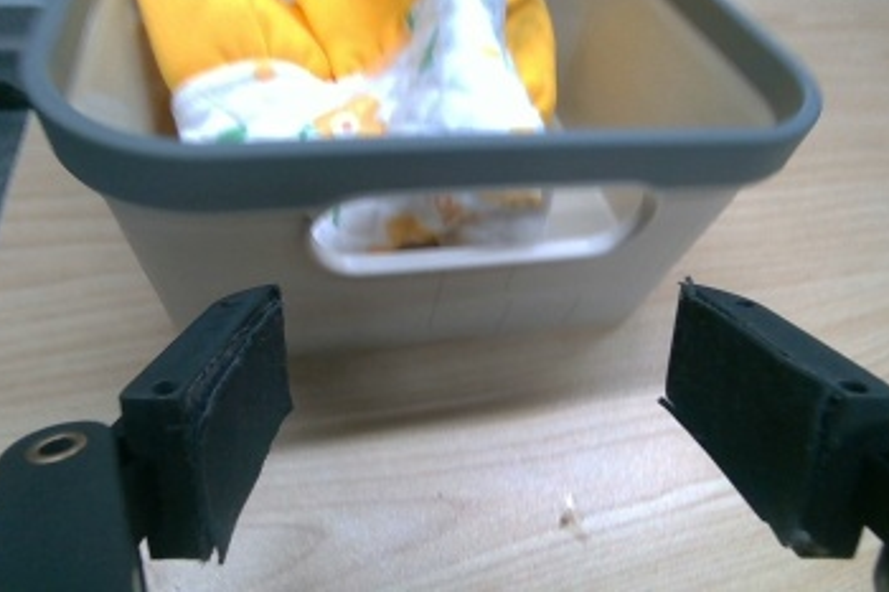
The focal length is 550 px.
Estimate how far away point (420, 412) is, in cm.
17.4
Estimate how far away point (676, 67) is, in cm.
19.5
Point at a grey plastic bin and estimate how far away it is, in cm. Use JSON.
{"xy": [689, 100], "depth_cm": 19.0}
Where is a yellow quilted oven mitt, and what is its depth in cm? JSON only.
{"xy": [217, 24], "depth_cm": 17.6}
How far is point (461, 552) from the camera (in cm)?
15.0
